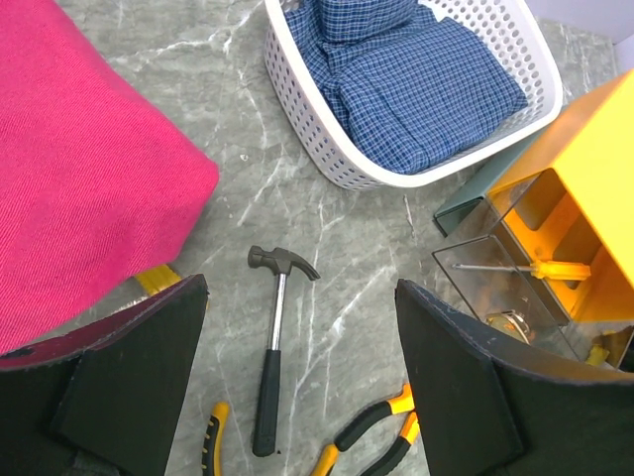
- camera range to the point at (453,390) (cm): 8.9
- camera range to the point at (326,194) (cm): 39.0
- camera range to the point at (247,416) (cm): 31.0
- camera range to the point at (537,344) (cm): 29.7
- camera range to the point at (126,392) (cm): 8.8
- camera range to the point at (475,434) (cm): 7.7
